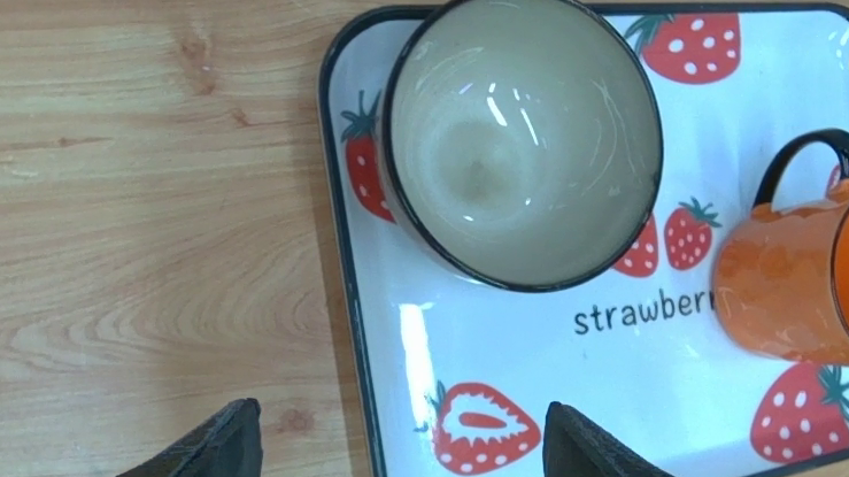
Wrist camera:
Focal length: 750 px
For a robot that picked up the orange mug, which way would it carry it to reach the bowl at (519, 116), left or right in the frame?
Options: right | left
left
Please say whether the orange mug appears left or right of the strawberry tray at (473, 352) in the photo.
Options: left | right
right
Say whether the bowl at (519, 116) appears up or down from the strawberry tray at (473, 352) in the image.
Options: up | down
up
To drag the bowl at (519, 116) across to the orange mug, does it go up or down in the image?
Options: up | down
down
